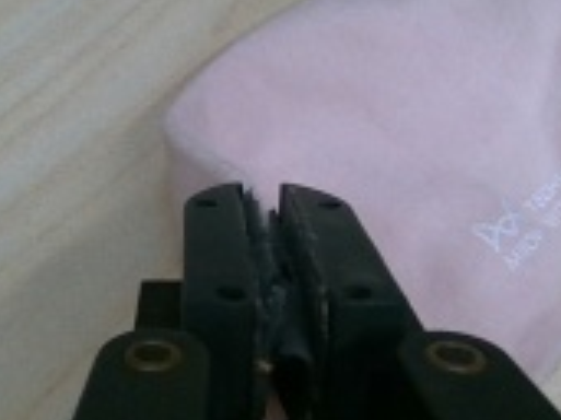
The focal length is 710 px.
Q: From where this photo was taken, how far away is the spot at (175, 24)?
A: Around 14.0 cm.
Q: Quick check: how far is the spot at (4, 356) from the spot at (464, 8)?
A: Around 10.2 cm.
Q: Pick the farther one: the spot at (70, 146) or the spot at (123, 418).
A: The spot at (70, 146).
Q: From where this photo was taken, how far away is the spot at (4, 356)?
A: Around 11.8 cm.
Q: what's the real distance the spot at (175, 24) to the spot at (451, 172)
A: Around 6.0 cm.
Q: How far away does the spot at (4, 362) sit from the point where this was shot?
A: Around 11.8 cm.
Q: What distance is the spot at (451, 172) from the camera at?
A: Around 12.4 cm.
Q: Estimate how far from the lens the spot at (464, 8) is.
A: Around 13.2 cm.
